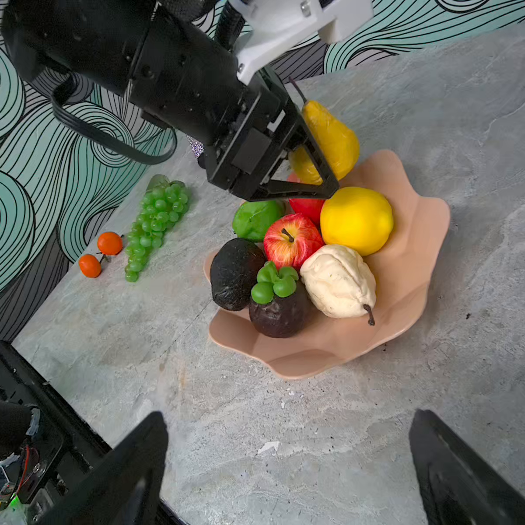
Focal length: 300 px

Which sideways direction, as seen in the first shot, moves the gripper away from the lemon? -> Left.
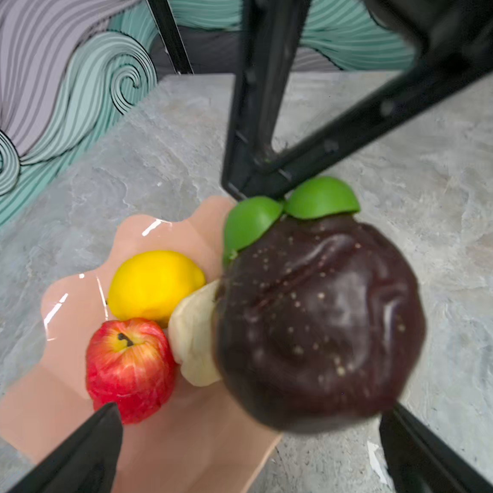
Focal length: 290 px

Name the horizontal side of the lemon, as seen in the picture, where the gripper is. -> Right.
